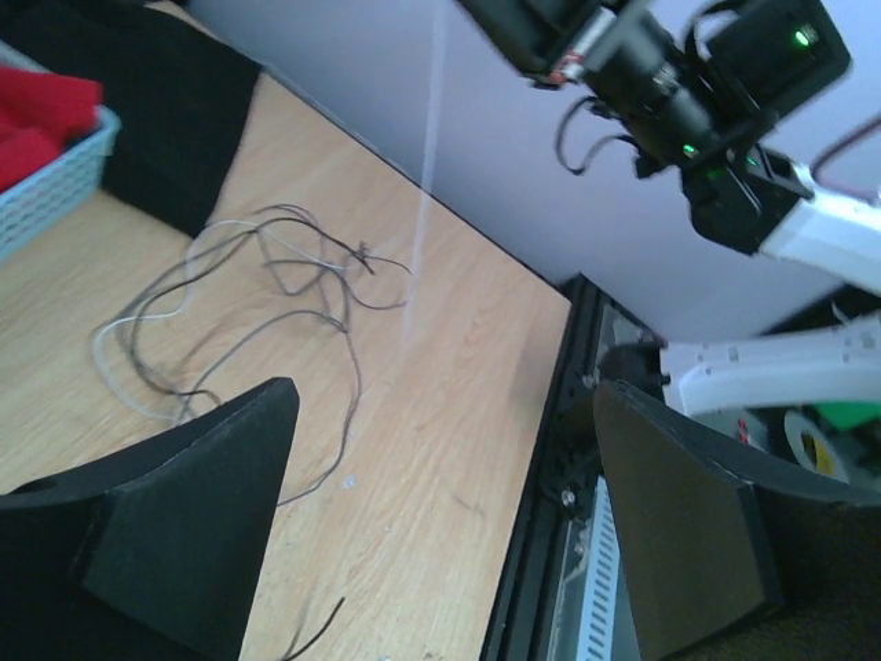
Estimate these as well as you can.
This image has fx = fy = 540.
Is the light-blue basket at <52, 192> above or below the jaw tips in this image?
Above
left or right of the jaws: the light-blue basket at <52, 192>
Left
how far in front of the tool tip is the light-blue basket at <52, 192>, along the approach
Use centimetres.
27.5 cm
